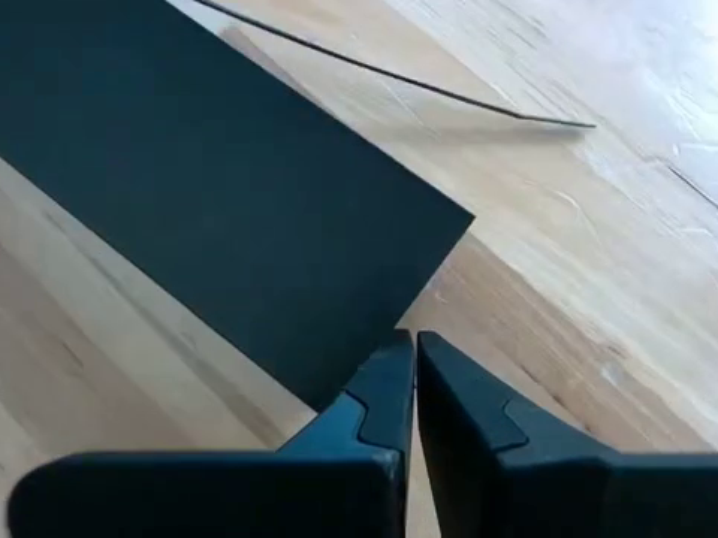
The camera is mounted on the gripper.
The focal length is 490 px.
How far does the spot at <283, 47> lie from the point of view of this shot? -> 6.6 inches
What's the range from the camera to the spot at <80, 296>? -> 5.8 inches
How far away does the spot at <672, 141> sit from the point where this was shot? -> 6.2 inches
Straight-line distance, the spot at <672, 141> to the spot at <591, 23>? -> 2.0 inches
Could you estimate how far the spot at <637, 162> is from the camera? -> 6.1 inches
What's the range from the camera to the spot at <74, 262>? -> 5.9 inches
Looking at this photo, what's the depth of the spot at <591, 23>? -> 6.6 inches
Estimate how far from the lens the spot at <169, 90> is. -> 6.2 inches
